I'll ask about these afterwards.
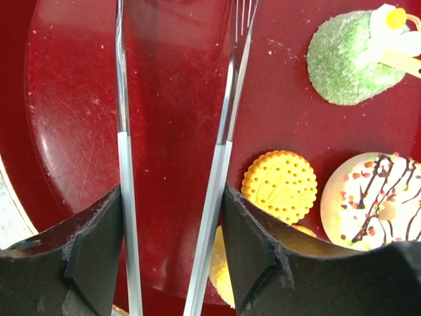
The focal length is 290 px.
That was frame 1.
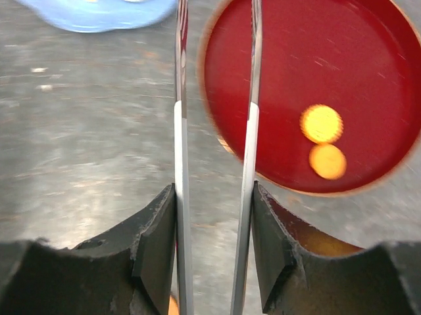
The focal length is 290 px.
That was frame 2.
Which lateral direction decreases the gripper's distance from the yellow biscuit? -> right
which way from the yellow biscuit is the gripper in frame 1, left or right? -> left
